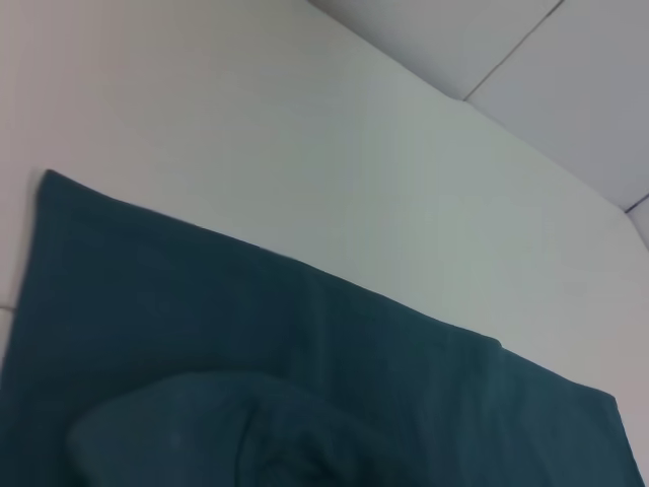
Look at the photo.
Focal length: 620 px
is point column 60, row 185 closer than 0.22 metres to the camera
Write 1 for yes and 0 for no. 0
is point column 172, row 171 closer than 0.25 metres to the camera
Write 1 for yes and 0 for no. 0
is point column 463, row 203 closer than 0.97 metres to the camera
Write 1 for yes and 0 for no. 1
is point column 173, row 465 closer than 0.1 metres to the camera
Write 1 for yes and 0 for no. 0
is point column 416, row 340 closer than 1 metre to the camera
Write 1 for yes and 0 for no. 1
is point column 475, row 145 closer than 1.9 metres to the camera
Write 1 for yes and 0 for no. 1
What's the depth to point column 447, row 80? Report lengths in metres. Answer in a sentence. I'd estimate 0.85 metres.
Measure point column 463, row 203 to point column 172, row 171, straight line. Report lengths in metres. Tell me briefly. Straight line: 0.36 metres.
